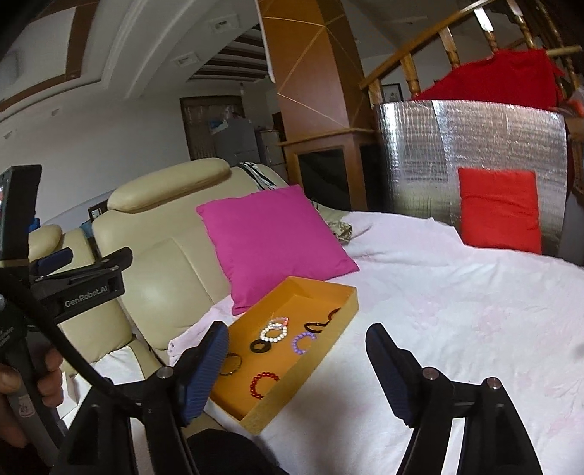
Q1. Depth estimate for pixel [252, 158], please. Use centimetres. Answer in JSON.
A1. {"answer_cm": 452.0}

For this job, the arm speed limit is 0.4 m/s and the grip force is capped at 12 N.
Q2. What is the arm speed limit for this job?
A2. 0.4 m/s

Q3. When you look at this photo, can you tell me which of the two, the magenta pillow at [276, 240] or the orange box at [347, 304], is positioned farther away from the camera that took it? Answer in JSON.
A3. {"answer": "magenta pillow"}

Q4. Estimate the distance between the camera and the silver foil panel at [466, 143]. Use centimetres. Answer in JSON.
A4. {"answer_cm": 81.9}

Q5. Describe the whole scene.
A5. Black gripper jaws are in the foreground of a room with a large white-sheeted surface, where an open box holds several bracelets. Cushions and cream padded seating are nearby, with a shiny silver panel and wooden fittings behind. A person's hand and dark equipment are visible at the left edge.

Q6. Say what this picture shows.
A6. A gripper reaches toward an open box of bracelets on a white-sheeted surface in a furnished room.

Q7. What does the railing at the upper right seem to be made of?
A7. The railing seems to be made of wood.

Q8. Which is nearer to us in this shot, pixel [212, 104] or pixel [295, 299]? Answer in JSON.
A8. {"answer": "pixel [295, 299]"}

